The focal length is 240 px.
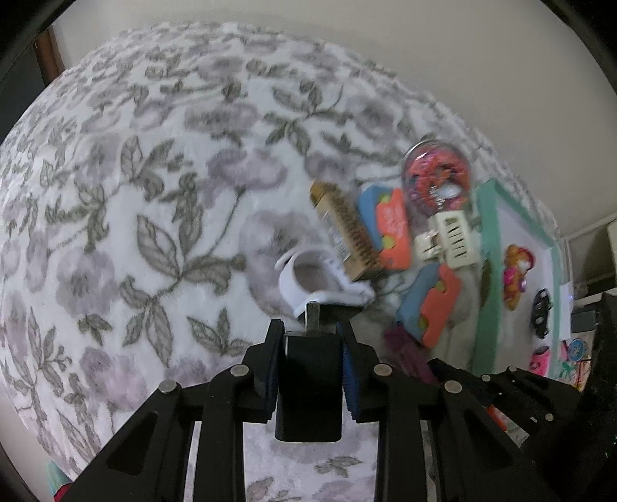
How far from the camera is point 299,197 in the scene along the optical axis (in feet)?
0.598

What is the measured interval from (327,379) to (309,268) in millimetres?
88

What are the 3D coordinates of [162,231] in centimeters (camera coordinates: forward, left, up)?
(15.1, 10.8, 2.5)

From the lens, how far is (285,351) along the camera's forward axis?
4.00 inches

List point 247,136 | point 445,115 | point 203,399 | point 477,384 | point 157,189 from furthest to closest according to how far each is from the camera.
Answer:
point 445,115 → point 247,136 → point 157,189 → point 477,384 → point 203,399

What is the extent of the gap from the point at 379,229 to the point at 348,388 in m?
0.120

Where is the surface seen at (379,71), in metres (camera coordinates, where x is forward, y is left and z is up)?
(0.275, -0.116, 0.313)

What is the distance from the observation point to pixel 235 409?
62 millimetres

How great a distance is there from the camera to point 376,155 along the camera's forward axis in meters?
0.214

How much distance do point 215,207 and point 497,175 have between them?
1.370 ft

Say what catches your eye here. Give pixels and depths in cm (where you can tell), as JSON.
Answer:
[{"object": "cream clip", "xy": [450, 241], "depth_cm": 17.7}, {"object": "floral blanket", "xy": [154, 193], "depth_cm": 15.6}, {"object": "gold box", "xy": [346, 232], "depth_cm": 15.3}, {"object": "white watch", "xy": [308, 282]}, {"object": "black charger", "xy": [310, 380], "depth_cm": 9.6}, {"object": "teal-edged tray", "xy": [485, 270], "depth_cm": 20.6}]

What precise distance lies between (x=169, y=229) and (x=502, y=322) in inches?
13.62

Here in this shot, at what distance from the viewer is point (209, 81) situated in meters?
0.199

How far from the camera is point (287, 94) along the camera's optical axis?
0.213 m

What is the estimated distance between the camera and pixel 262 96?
0.674 feet

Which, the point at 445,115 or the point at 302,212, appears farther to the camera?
the point at 445,115

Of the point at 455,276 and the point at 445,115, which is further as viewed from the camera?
the point at 445,115

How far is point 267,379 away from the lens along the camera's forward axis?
7.6 centimetres
